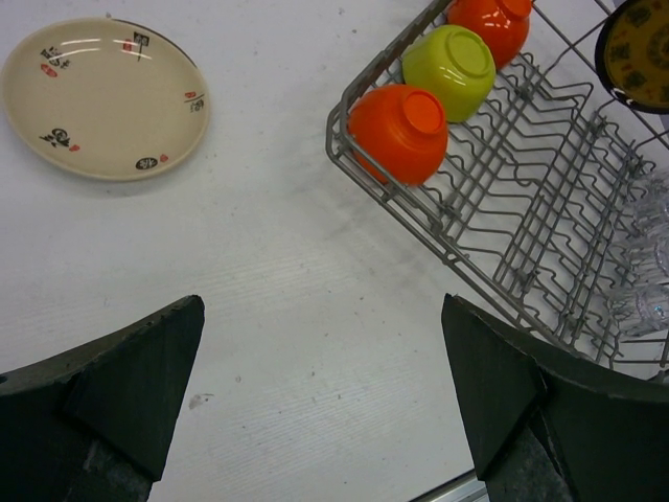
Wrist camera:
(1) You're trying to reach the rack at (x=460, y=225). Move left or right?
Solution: right
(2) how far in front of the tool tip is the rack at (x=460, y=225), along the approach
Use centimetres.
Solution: 24.8
